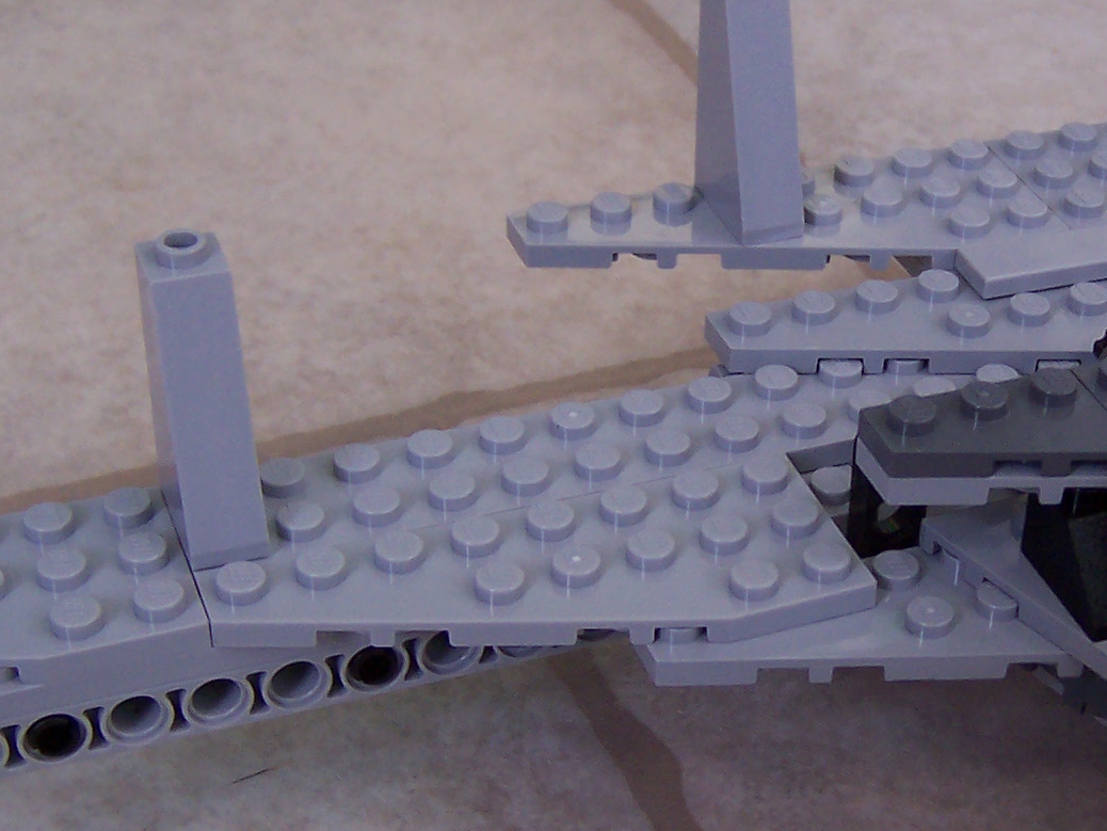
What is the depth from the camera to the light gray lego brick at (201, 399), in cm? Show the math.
Edges: (173, 231), (222, 565)
Actual size parallel to the image plane ≈ 3.3 cm
Apparent size = √((222 - 173)² + (565 - 231)²) = 338 px
Focal length ≈ 2340 px
Distance from the camera = focal length · actual size / apparent size = 2340 · 3.3 / 338 = 22.8 cm
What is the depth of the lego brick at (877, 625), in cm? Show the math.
Edges: (639, 656), (1059, 647)
Actual size parallel to the image plane ≈ 4.3 cm
Apparent size = √((1059 - 639)² + (656 - 647)²) = 420 px
Distance from the camera = focal length · actual size / apparent size = 2340 · 4.3 / 420 = 24.0 cm
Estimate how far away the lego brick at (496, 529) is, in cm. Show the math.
Edges: (198, 581), (853, 555)
Actual size parallel to the image plane ≈ 6.6 cm
Apparent size = √((853 - 198)² + (581 - 555)²) = 656 px
Distance from the camera = focal length · actual size / apparent size = 2340 · 6.6 / 656 = 23.5 cm
